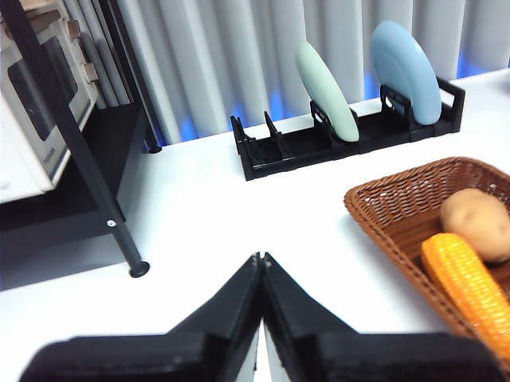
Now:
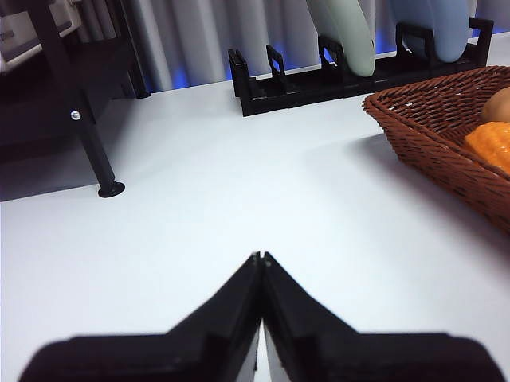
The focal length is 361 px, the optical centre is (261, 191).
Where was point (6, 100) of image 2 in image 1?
[53, 212]
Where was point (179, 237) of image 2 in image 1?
hidden
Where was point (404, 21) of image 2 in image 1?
[386, 85]
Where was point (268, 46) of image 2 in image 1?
[265, 113]
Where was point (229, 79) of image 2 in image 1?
[232, 128]
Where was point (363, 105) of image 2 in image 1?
[344, 201]
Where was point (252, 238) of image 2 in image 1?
hidden
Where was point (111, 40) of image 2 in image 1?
[126, 107]
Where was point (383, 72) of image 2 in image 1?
[367, 136]
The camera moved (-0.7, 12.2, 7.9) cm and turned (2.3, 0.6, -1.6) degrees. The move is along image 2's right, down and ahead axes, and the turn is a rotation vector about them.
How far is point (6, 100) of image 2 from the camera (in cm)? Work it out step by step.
Same point in image 1: (53, 212)
Lens distortion: small
Without the rotation = (53, 212) rotated by (-2.3, -0.6, 1.6) degrees = (47, 221)
Disparity in y = 221 - 100 = 121 px
Pixels from centre = 221 - 191 = 30 px
Depth = (focal length · move down - pixels from centre · move ahead) / disparity = (361 · 12.2 - 30 · 7.9) / 121 = (4404.2 - 237) / 121 = 4167.2 / 121 = 34.4 cm
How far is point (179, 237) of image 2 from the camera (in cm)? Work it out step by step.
Same point in image 1: hidden, so can't triangulate
Depth ≈ 32.4 cm
